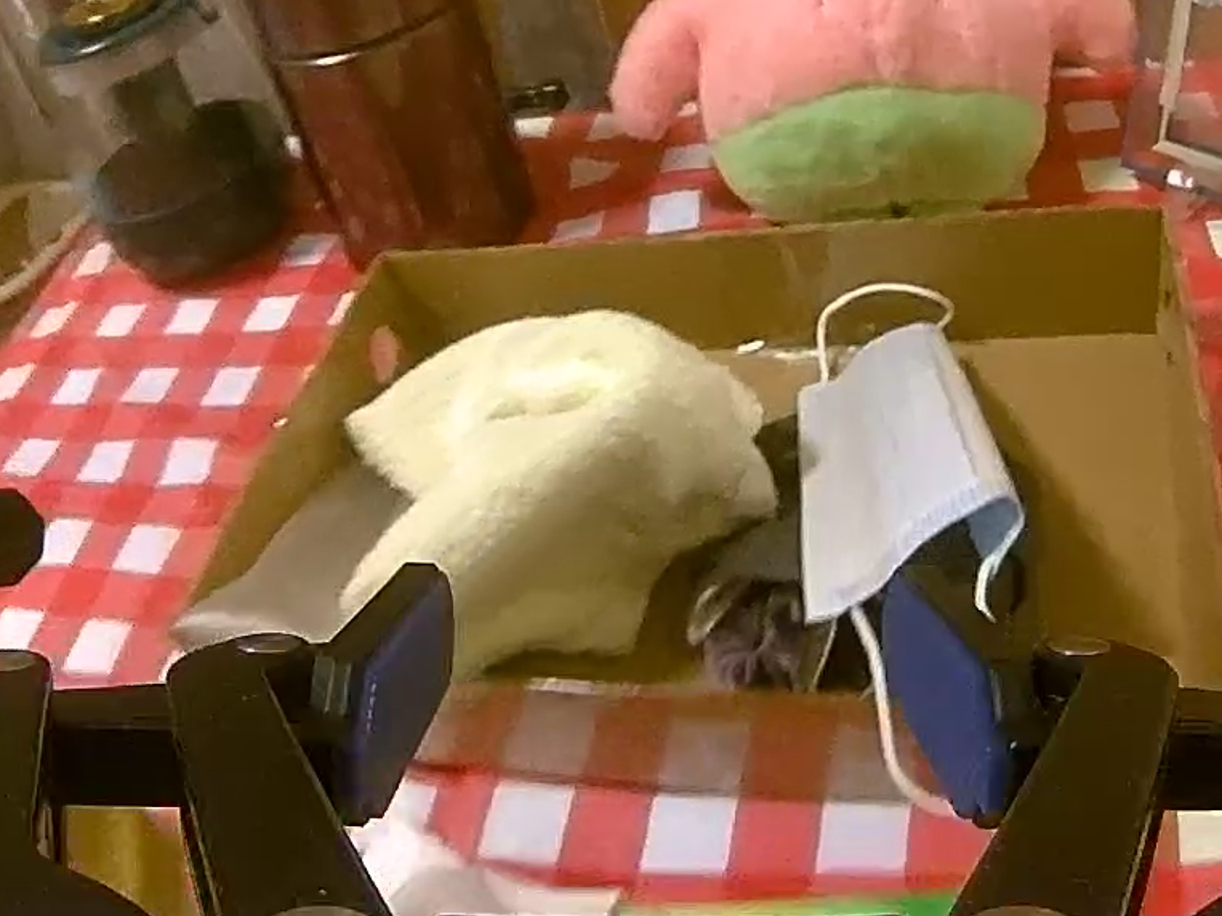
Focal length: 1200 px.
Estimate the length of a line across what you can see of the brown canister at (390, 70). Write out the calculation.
True size ≈ 10.4 cm
Opposite edges: (289, 105), (486, 38)
Size in the image = √((486 − 289)² + (105 − 38)²) = 208 px
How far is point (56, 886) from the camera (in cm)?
6.0
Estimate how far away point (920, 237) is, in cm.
46.3
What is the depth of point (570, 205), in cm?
63.9
